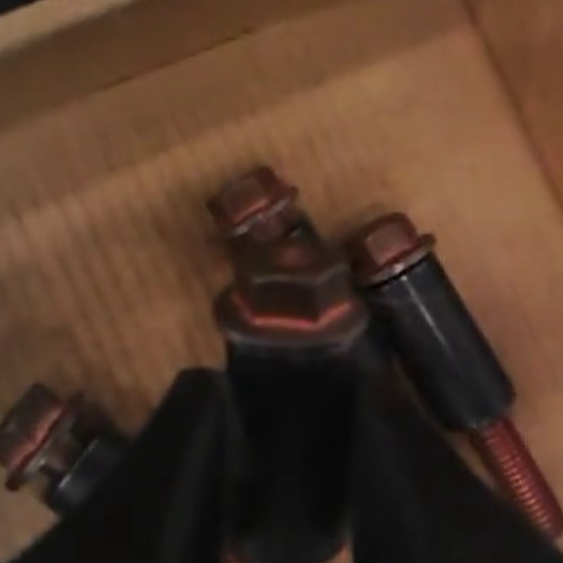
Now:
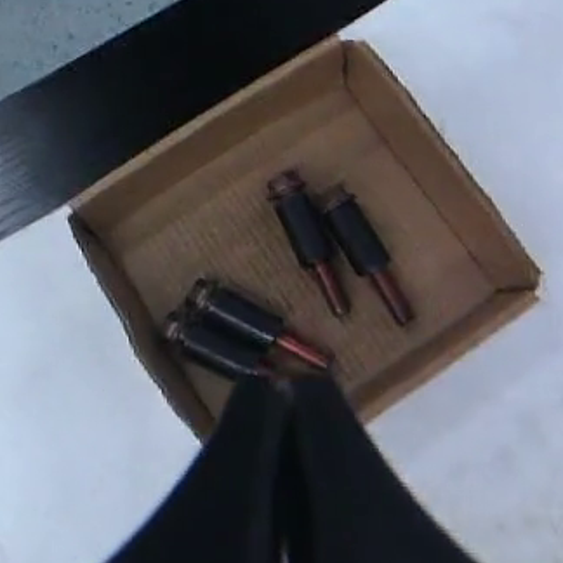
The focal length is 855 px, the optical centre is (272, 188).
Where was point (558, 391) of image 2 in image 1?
out of view
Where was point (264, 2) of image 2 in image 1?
out of view
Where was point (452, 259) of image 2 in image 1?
out of view
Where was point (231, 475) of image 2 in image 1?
on the gripper
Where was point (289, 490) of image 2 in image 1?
on the gripper
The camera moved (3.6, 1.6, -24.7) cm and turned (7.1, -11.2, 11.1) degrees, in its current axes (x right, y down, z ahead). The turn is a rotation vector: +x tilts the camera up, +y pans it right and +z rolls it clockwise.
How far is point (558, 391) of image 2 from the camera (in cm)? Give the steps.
Same point in image 1: out of view, so can't triangulate
Estimated depth ≈ 40.1 cm
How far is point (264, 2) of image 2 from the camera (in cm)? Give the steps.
Same point in image 1: out of view, so can't triangulate
Estimated depth ≈ 45.5 cm
